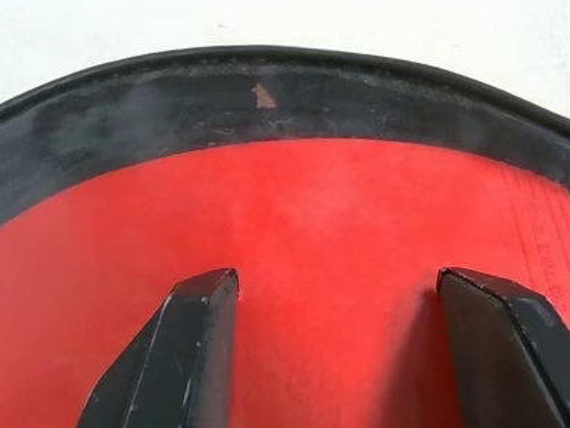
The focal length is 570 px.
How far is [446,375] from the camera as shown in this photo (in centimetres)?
9.6

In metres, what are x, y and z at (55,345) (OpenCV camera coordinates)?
(-0.043, 0.025, 0.105)

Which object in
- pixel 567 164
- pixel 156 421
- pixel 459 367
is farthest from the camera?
pixel 567 164

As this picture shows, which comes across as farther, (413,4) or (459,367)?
(413,4)

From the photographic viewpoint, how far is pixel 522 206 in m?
0.117

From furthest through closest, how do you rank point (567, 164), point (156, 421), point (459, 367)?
point (567, 164) > point (459, 367) > point (156, 421)

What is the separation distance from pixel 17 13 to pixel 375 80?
4.78 inches

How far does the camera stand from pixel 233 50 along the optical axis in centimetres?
13.9

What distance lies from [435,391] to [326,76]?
76mm

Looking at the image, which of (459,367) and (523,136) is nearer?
(459,367)

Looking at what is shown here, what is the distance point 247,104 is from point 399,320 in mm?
64

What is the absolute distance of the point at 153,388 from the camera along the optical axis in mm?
65

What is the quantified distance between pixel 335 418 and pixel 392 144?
64 mm

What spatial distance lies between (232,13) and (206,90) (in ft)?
0.160

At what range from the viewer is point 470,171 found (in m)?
0.123

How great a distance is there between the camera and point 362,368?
9.7 cm

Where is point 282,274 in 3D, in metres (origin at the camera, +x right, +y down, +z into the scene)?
(-0.001, 0.012, 0.110)

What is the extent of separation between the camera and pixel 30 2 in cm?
18.5

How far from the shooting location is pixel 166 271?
11.3 cm

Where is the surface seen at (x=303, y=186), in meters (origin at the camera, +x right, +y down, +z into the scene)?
(0.004, -0.006, 0.124)

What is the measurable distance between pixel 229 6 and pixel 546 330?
5.60 inches

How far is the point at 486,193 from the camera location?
0.392 ft
